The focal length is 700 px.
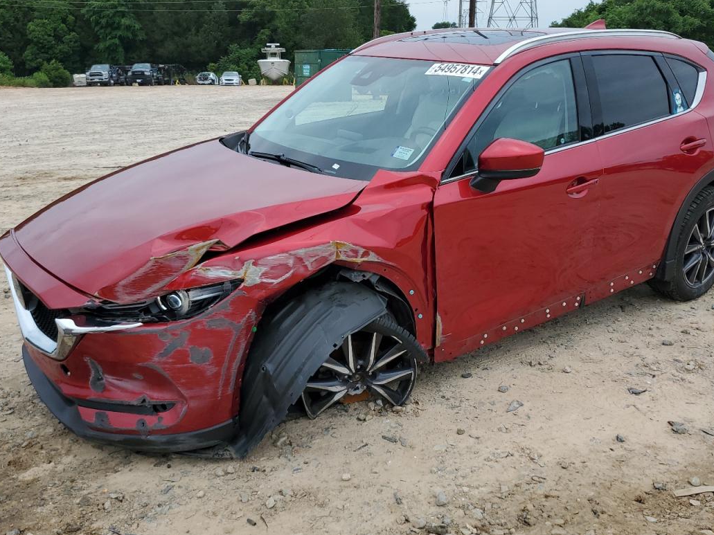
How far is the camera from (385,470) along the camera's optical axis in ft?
10.1

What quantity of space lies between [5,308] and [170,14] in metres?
78.7

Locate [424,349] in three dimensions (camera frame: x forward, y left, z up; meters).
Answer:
(3.40, -0.33, -0.40)

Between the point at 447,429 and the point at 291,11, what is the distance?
81.7 meters

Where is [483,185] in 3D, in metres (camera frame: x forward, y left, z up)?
(3.32, -0.60, 0.39)

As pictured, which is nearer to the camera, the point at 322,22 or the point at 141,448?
the point at 141,448

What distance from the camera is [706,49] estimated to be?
4.83 meters

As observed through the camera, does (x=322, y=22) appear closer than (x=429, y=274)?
No

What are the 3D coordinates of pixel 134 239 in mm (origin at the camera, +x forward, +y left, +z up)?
(2929, 922, 116)

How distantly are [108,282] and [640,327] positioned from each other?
131 inches

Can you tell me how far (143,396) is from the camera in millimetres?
2847

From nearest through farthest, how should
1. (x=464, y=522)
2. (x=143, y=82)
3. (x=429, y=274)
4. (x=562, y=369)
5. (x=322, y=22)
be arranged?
1. (x=464, y=522)
2. (x=429, y=274)
3. (x=562, y=369)
4. (x=143, y=82)
5. (x=322, y=22)

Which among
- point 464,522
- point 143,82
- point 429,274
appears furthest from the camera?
point 143,82

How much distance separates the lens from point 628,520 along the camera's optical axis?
9.09 feet

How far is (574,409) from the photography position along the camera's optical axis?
3574 mm

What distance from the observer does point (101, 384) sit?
287 centimetres

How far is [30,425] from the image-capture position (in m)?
3.44

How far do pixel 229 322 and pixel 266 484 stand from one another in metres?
0.72

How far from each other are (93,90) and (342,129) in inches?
1384

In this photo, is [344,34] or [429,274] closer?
[429,274]

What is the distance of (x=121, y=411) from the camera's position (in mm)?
2886

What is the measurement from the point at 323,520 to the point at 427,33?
10.1ft

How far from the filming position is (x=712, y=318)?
465 cm
